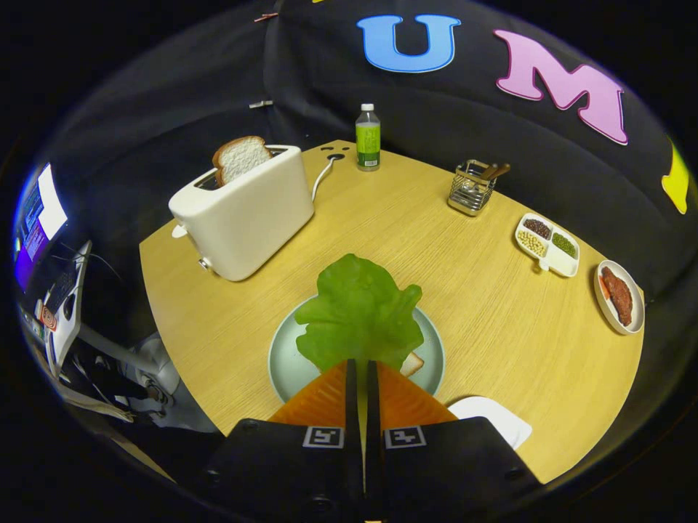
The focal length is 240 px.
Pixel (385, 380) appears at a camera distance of eleven centimetres.
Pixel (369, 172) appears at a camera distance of fifty-seven centimetres.
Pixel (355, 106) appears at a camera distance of sixty-three centimetres.
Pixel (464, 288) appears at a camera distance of thirty-one centimetres.
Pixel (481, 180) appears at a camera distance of thirty-five centimetres.
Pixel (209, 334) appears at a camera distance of thirty centimetres.
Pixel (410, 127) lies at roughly fifty-eight centimetres from the camera.
